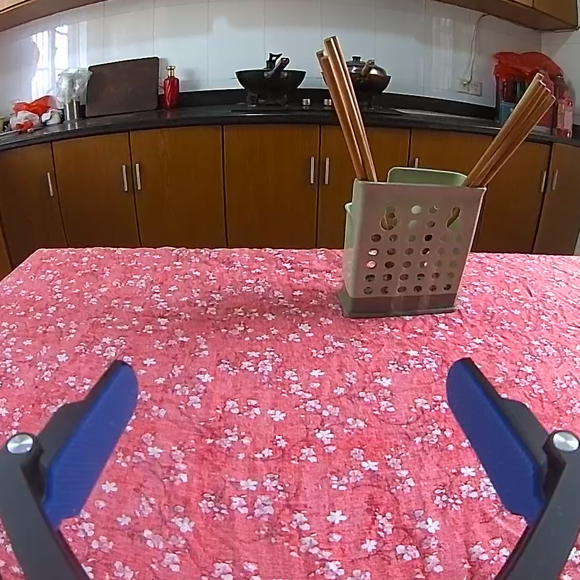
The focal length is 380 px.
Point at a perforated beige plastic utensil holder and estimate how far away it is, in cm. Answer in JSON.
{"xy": [408, 253], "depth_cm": 36.0}
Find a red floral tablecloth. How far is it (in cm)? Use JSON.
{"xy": [234, 412], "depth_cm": 26.4}
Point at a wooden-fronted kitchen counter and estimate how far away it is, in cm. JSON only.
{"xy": [173, 180], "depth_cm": 144.6}
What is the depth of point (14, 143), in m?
1.29
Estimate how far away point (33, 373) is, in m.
0.27
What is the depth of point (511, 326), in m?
0.36
